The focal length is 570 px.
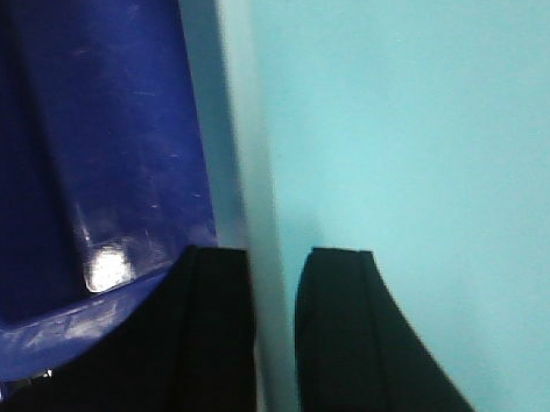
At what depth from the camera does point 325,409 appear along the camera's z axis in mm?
70

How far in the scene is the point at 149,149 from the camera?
346 millimetres

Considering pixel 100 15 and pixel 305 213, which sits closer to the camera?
pixel 305 213

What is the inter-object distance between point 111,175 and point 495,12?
0.24 m

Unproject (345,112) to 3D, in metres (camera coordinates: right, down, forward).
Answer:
(0.021, -0.029, 0.174)

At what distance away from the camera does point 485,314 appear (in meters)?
0.18

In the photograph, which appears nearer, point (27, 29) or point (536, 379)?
point (536, 379)

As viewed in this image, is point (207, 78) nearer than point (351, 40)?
Yes

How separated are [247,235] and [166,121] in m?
0.26

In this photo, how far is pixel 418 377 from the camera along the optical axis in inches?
3.03

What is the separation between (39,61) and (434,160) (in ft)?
0.87

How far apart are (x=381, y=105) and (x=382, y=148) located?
1.3 cm

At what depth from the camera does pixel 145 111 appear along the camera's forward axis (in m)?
0.35

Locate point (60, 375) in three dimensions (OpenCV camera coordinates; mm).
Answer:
(-26, 20, 70)

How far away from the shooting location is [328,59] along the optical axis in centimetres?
17.2

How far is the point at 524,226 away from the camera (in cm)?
18.9

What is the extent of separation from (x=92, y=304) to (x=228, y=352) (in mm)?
120

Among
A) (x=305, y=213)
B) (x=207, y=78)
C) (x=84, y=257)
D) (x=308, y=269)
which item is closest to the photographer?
(x=308, y=269)

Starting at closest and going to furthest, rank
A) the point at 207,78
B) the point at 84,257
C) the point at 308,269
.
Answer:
the point at 308,269
the point at 207,78
the point at 84,257

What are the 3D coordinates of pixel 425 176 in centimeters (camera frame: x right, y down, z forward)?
(4.7, -0.9, 17.9)

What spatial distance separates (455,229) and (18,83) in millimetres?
269

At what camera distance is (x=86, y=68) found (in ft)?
1.15

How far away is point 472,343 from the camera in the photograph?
0.603ft
